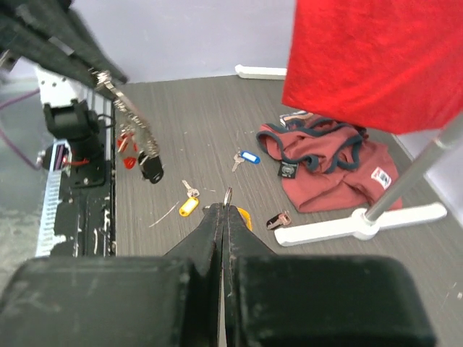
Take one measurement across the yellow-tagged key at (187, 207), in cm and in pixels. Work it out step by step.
Actual size ≈ 4.6 cm
Edge pixels: (181, 215), (196, 198)
Apparent size = √((196 − 181)² + (215 − 198)²) = 23 px
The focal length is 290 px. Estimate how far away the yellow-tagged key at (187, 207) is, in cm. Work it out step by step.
Depth = focal length × actual size / apparent size = 290 × 4.6 / 23 = 58.0 cm
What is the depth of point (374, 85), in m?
0.487
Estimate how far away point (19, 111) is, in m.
0.708
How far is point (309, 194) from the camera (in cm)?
58.6
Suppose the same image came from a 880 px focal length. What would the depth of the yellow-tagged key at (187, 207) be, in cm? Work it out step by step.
Depth = focal length × actual size / apparent size = 880 × 4.6 / 23 = 176.0 cm
